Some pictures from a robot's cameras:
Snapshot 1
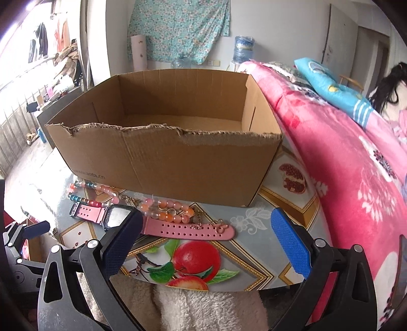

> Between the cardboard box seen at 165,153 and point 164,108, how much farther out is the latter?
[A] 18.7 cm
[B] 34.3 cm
A
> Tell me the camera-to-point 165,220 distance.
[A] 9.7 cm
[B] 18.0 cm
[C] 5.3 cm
B
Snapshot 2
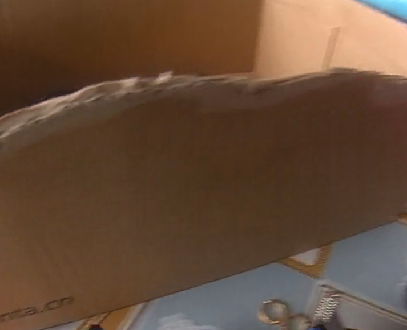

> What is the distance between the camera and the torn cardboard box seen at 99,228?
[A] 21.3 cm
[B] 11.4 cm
B
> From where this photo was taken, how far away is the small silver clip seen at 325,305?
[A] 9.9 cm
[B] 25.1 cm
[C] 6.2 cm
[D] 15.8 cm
D
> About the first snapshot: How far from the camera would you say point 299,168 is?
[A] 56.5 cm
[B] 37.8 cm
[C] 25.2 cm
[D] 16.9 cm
C
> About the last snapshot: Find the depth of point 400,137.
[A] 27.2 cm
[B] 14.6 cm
B
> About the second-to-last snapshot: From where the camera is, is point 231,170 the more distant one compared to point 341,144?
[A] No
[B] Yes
A
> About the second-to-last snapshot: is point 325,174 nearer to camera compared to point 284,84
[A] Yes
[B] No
A
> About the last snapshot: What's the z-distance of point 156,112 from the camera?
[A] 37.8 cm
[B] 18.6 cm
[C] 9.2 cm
C
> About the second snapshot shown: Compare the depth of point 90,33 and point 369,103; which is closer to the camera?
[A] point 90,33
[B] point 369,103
B
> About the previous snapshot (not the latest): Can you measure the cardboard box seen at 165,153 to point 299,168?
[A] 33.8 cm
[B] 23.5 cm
B
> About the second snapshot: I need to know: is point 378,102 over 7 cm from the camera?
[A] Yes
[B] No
A
